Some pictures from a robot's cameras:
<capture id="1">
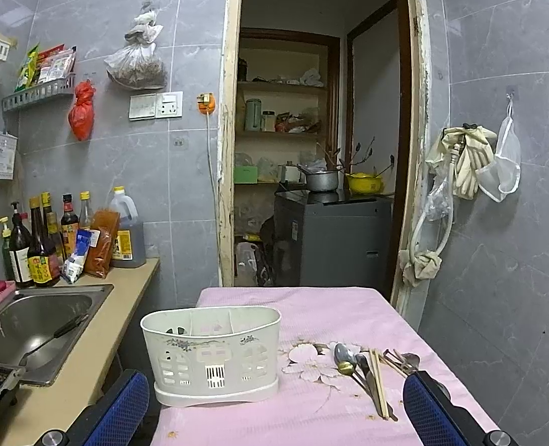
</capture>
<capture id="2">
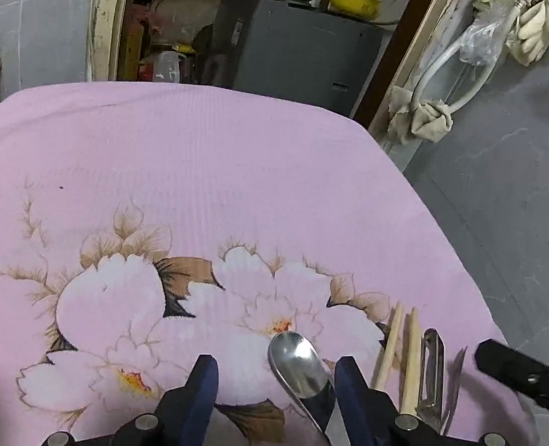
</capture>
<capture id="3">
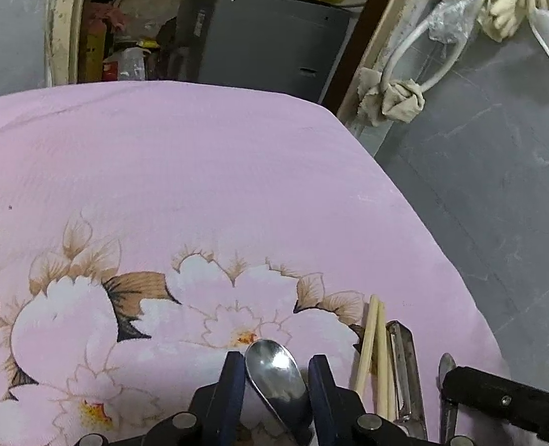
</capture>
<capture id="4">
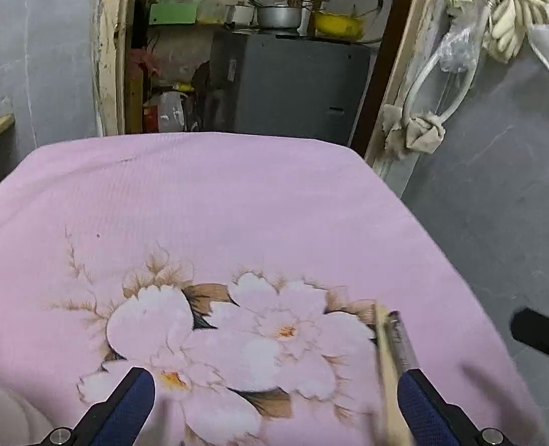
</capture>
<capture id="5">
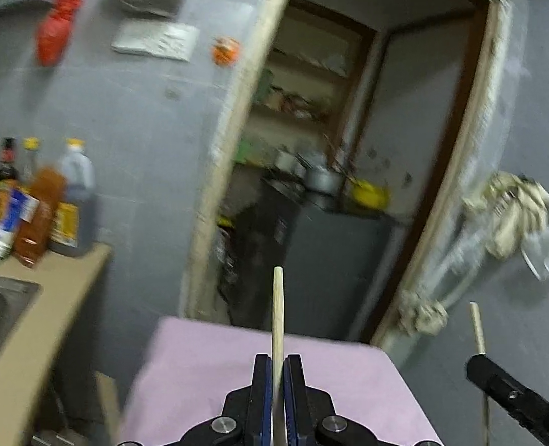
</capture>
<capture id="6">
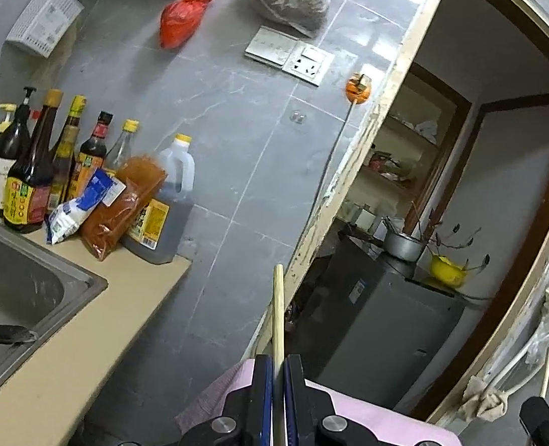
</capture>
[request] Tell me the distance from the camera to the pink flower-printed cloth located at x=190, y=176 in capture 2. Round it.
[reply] ~20 cm
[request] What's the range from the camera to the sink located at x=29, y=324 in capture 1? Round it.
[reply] ~64 cm
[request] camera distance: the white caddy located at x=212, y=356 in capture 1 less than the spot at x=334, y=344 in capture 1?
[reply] yes
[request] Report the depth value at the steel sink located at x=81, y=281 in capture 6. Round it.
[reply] ~40 cm
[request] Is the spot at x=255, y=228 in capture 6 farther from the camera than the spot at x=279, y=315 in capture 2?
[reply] yes
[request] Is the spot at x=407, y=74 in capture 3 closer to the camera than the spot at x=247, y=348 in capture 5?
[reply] no
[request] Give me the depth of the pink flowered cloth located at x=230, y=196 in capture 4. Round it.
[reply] ~28 cm
